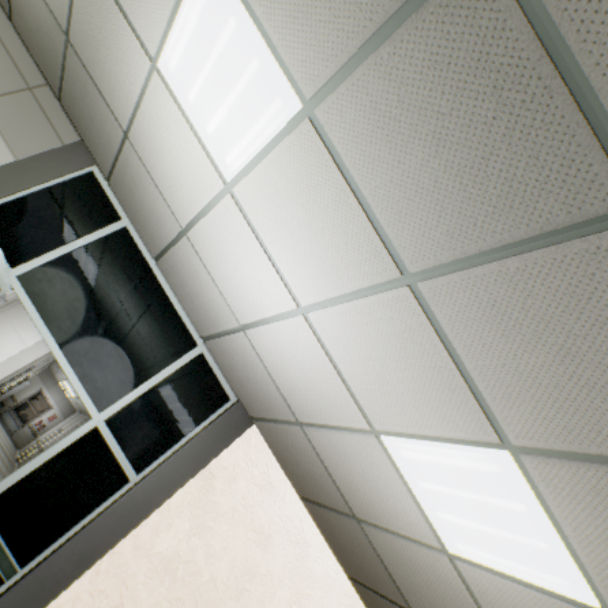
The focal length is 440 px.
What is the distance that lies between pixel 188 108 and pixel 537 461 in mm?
2841

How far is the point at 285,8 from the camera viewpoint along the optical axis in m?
1.88

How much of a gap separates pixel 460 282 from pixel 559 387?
585mm

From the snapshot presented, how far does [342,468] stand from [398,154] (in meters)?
2.84

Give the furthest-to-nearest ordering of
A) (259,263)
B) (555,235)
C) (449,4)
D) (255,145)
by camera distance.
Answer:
(259,263)
(255,145)
(555,235)
(449,4)

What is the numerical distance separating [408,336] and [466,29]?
1.51 m

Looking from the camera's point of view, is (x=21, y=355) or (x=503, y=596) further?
(x=21, y=355)

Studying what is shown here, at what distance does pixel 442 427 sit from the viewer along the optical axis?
2.71 meters

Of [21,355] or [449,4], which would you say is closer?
[449,4]

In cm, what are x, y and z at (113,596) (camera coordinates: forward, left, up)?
(393, 167, -251)

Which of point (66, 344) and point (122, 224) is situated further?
point (122, 224)

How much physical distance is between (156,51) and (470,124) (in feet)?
7.15

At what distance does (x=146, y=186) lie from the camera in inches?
150

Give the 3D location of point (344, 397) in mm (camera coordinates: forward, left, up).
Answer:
(3297, -274, -654)

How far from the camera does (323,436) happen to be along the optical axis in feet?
12.7

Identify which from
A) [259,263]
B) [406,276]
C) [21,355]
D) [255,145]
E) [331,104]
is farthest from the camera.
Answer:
[21,355]

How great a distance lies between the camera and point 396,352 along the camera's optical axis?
8.65ft

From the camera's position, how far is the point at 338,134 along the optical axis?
6.77 feet

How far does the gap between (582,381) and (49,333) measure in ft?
13.3

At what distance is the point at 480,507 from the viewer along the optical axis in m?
2.86

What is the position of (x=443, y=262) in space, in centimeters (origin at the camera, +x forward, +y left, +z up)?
(207, -63, 20)

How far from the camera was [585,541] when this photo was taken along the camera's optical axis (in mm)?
2422

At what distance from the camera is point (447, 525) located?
3.22m
